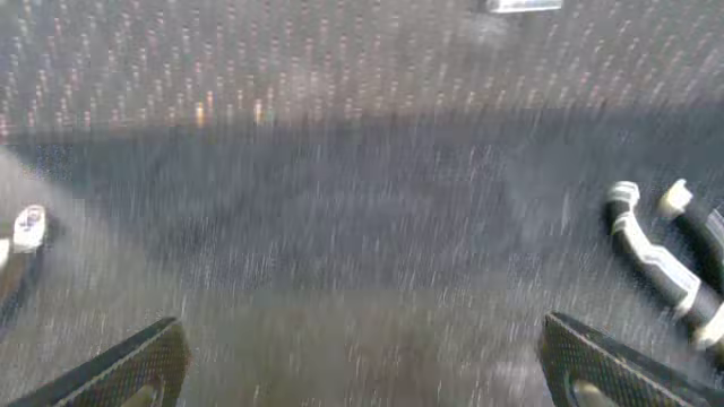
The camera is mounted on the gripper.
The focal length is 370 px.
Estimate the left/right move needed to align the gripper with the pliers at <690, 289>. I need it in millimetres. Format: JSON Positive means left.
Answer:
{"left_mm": -184}
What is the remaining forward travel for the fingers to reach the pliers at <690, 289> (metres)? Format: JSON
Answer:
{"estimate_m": 0.104}
